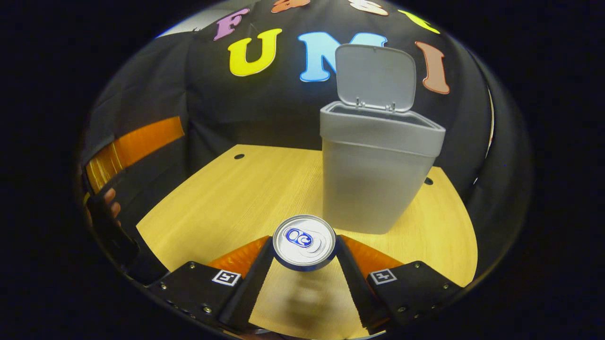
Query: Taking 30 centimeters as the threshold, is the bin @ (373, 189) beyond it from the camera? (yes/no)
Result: No.
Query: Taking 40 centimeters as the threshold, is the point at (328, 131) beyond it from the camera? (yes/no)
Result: No.
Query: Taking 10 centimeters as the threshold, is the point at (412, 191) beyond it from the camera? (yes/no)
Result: Yes.
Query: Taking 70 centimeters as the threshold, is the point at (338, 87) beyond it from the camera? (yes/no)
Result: No.
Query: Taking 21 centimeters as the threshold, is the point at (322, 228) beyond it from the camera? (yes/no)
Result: No.
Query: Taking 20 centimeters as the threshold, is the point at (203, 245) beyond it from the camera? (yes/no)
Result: Yes.
